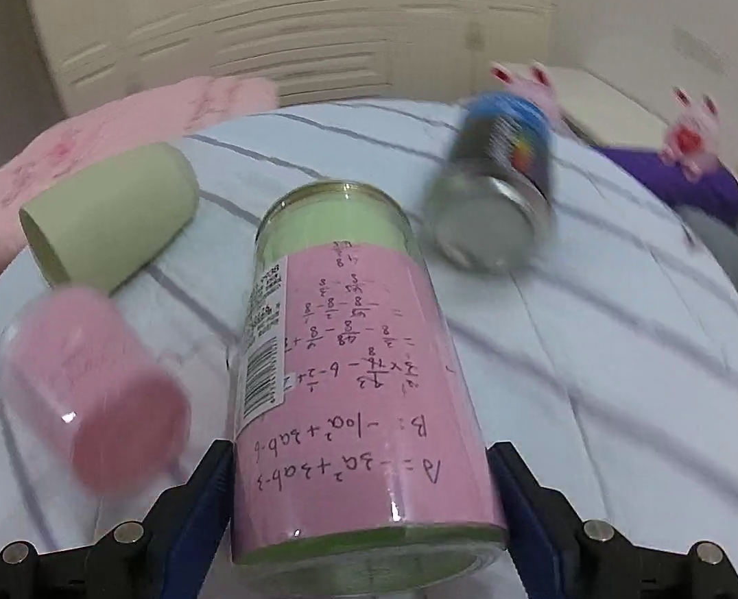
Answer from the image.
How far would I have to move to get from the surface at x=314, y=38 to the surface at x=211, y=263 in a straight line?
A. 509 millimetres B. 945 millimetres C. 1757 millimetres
C
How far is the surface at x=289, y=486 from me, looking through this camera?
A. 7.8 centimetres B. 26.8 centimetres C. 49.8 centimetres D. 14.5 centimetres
A
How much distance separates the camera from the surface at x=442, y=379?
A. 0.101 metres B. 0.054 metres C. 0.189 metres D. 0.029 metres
A
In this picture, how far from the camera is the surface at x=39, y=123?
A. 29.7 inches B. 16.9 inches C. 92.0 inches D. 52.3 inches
C
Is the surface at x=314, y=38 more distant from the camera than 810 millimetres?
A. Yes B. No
A
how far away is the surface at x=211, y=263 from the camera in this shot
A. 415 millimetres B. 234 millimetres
B
